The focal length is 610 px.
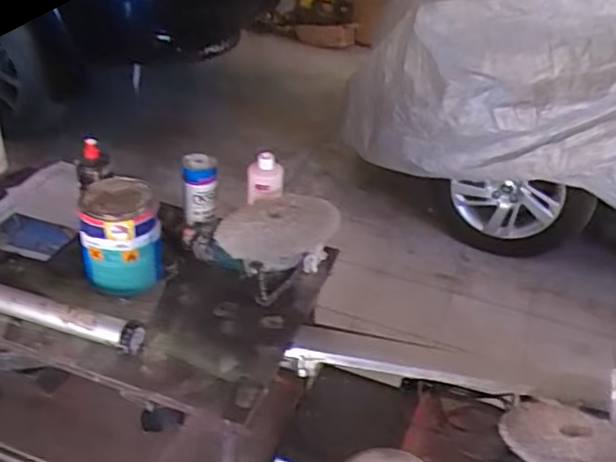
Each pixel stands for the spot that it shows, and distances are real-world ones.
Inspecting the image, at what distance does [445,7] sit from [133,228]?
190.4cm

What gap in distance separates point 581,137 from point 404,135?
2.200 feet

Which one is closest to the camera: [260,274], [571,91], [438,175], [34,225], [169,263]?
[260,274]

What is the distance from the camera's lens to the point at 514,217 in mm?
2775

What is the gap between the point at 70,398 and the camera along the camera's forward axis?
174.1cm

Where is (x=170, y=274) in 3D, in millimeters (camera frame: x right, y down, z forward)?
(-332, 105, 1464)

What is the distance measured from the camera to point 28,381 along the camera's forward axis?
70.56 inches

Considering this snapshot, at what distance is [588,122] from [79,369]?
1.96 meters

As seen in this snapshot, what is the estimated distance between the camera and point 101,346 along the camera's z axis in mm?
1226

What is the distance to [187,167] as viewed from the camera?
1.50 meters

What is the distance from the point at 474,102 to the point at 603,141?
1.654ft

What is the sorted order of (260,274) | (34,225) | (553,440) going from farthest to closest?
(34,225) > (260,274) > (553,440)

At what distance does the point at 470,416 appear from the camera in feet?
4.63

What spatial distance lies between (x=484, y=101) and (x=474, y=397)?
1.21 meters

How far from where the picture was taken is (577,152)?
7.685 feet

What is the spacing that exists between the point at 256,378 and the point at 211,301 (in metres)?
0.28

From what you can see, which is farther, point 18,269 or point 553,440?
point 18,269

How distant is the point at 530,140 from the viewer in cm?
239.7

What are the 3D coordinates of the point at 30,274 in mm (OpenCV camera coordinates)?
(-660, 104, 1442)

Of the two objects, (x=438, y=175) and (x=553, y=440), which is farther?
(x=438, y=175)

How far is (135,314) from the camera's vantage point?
1.33 metres

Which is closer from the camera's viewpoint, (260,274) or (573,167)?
(260,274)

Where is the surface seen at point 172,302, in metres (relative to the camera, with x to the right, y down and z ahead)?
(-0.312, 0.165, 1.392)
